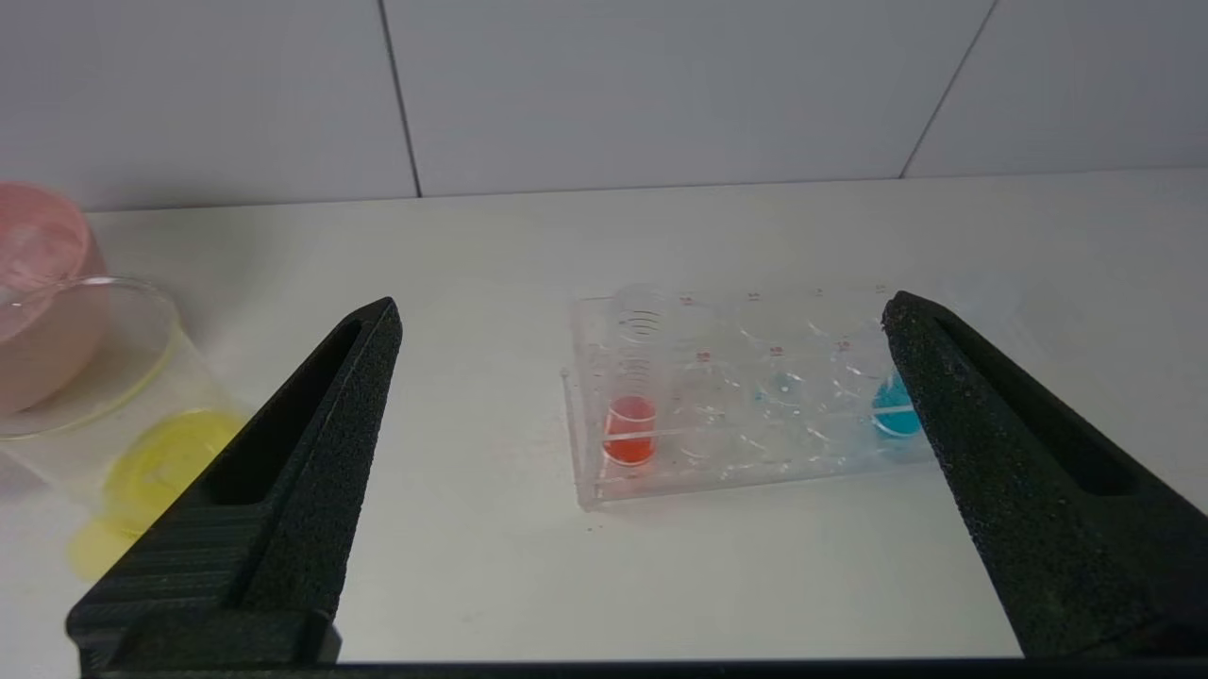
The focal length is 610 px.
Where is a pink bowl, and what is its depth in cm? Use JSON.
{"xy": [52, 328], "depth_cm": 26.7}
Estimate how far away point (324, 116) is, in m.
0.405
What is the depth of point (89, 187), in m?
0.418
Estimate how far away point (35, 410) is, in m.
0.323
